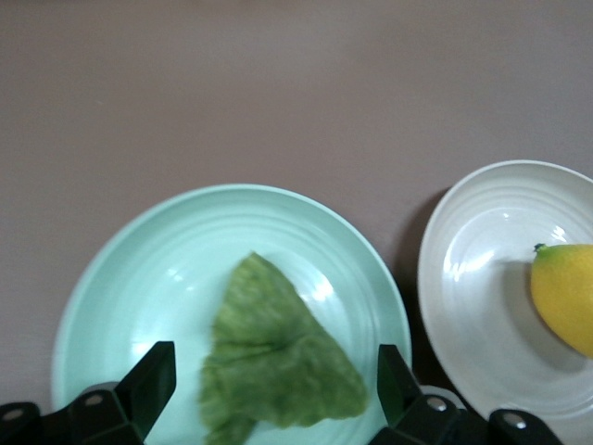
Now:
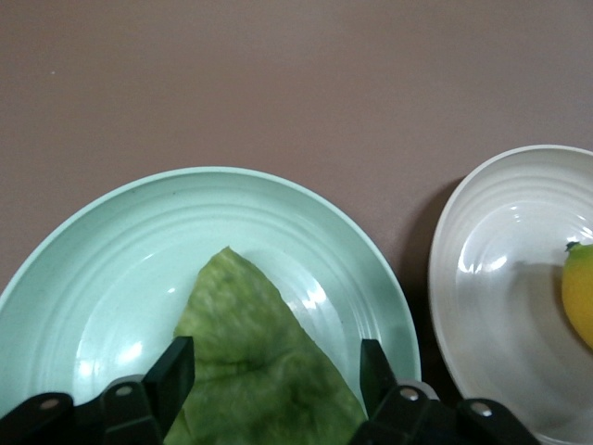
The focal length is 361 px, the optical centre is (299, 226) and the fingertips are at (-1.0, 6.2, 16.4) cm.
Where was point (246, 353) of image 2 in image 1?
[269, 336]
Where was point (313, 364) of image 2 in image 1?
[323, 346]
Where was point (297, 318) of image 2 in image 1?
[309, 308]
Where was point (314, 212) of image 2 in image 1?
[323, 221]
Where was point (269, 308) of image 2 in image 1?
[287, 300]
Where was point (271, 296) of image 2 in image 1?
[288, 290]
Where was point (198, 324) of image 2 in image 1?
[233, 314]
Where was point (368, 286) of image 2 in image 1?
[367, 282]
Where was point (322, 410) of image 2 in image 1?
[331, 381]
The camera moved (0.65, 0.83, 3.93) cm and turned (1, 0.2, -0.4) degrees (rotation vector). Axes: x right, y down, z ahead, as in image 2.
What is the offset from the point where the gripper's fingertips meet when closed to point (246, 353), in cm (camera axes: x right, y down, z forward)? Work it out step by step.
In image 1: (269, 336)
Lens distortion: small
Corrected for the turn = (269, 336) rotated by (-1, -0.2, 0.4) degrees = (267, 343)
Disparity in x = 267 − 246 = 21 px
Pixels from centre = 267 − 299 = -32 px
Depth = (focal length × move right − pixels from centre × move ahead) / disparity = (361 × 0.65 − (-32) × 3.93) / 21 = (234.65 − (-125.76)) / 21 = 360.41 / 21 = 17.2 cm
Right of the camera = (x − centre x) × depth / focal length = (246 − 299) × 17.2 / 361 = -2.5 cm
Down from the camera = (y − centre y) × depth / focal length = (353 − 226) × 17.2 / 361 = 6.1 cm
From the fingertips = (right, down, depth) − fingertips = (-2.5, 6.1, 17.2) − (-1.0, 6.2, 16.4) = (-1.5, -0.1, 0.8) cm
Between the fingers? maybe
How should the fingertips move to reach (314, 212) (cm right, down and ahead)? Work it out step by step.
In image 1: (323, 221)
Lens distortion: small
Corrected for the turn = (323, 221) rotated by (-1, -0.2, 0.4) degrees = (322, 227)
Disparity in y = 227 − 212 = 15 px
Pixels from centre = 227 − 226 = 1 px
Depth = (focal length × move down − pixels from centre × move ahead) / disparity = (361 × 0.83 − 1 × 3.93) / 15 = (299.63 − 3.93) / 15 = 295.7 / 15 = 19.7 cm
Right of the camera = (x − centre x) × depth / focal length = (314 − 299) × 19.7 / 361 = 0.8 cm
Down from the camera = (y − centre y) × depth / focal length = (212 − 226) × 19.7 / 361 = -0.8 cm
From the fingertips = (right, down, depth) − fingertips = (0.8, -0.8, 19.7) − (-1.0, 6.2, 16.4) = (1.8, -7.0, 3.3) cm
Between the fingers? no
